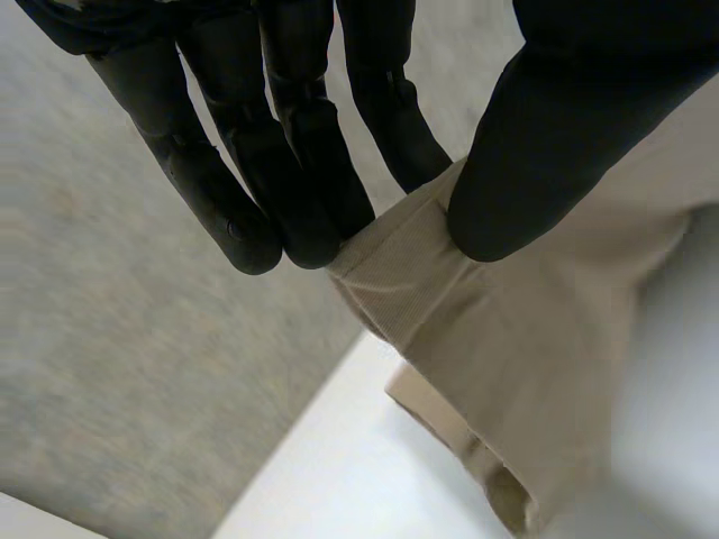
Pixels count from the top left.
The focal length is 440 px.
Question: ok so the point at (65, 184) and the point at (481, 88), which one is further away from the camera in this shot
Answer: point at (481, 88)

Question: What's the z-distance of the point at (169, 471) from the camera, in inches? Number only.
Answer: 23.3

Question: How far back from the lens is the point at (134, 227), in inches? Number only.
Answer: 21.4

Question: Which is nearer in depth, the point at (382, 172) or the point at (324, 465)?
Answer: point at (324, 465)

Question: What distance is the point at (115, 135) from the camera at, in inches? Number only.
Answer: 20.7

